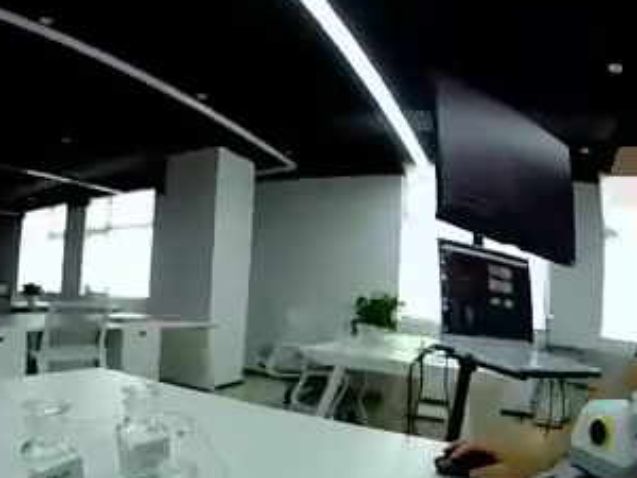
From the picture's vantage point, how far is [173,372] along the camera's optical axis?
3.919 metres

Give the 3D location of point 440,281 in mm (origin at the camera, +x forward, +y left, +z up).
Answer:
(995, -279, -84)

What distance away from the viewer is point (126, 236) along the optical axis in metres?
5.077

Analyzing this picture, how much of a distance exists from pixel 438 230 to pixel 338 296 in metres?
1.362

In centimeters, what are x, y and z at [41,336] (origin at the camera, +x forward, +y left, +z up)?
(223.7, 162.3, -53.5)

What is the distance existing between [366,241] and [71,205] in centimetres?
370.2

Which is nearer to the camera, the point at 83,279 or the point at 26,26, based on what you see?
the point at 26,26

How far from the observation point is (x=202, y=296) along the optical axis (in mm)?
4107

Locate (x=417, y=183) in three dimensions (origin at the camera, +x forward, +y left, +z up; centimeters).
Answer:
(508.8, -114.9, 65.7)

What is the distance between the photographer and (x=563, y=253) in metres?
1.139

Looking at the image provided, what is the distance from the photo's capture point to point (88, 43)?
2575 mm

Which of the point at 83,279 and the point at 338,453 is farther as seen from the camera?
the point at 83,279

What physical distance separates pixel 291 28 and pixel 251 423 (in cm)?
281.2

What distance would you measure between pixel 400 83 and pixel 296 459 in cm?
337.6

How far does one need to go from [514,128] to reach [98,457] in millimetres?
1133

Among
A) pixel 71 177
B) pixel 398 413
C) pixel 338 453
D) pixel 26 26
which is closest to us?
pixel 338 453

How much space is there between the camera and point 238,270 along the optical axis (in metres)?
4.481

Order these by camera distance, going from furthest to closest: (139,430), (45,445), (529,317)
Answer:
(529,317) → (139,430) → (45,445)

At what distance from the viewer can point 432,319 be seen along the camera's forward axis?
4.749 metres

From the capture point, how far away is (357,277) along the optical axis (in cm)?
501.7

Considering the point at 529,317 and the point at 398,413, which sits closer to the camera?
the point at 529,317

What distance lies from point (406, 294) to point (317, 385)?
2415 millimetres

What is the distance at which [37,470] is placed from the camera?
0.236 m
